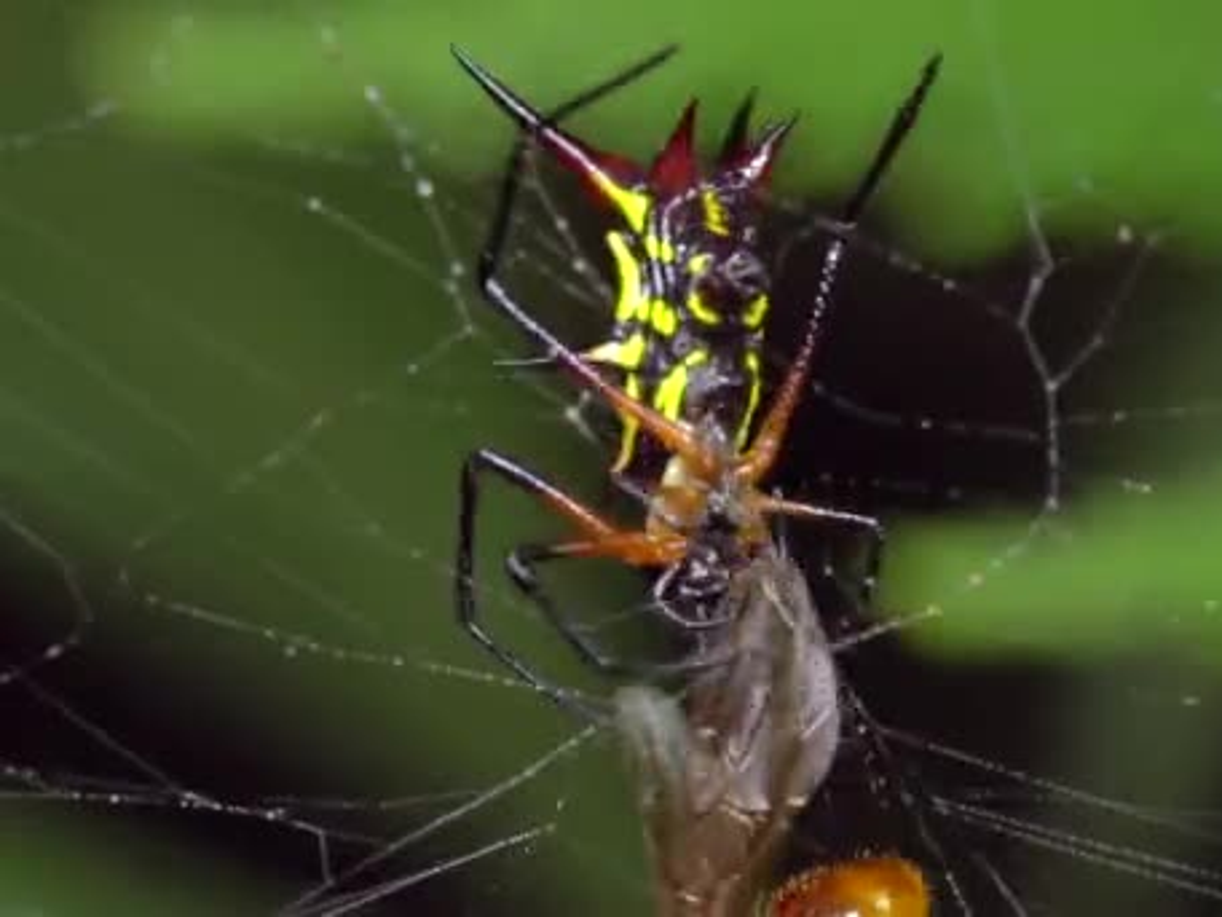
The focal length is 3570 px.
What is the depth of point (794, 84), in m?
0.07
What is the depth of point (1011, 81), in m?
0.07
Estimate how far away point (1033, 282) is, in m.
0.07
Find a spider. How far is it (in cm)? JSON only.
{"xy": [695, 446], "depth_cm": 6.7}
